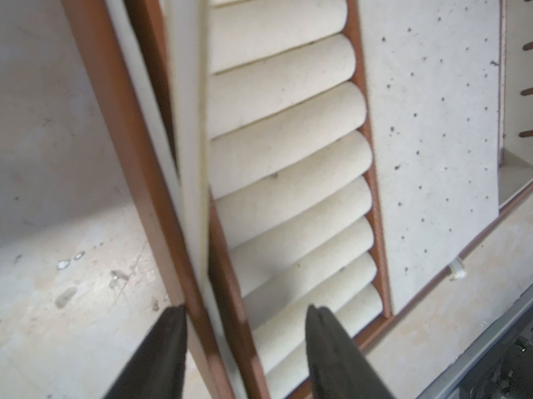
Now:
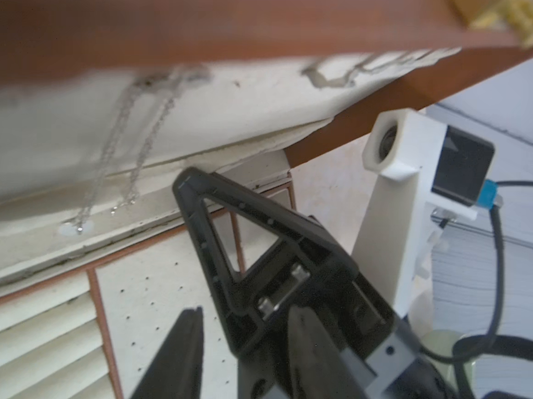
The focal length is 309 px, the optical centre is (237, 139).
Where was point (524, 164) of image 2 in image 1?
out of view
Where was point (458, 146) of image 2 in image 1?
moved
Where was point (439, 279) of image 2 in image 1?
out of view
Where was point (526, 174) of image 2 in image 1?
out of view
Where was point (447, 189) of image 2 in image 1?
moved
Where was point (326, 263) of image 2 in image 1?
moved
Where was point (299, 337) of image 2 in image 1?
on the gripper
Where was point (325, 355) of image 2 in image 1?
on the gripper
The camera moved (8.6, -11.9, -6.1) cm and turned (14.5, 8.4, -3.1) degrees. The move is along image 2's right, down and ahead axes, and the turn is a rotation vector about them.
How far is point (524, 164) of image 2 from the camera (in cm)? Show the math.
Same point in image 1: out of view, so can't triangulate
Estimated depth ≈ 50.6 cm
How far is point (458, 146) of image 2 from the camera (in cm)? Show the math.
Same point in image 1: it moved, so can't triangulate
Estimated depth ≈ 12.7 cm
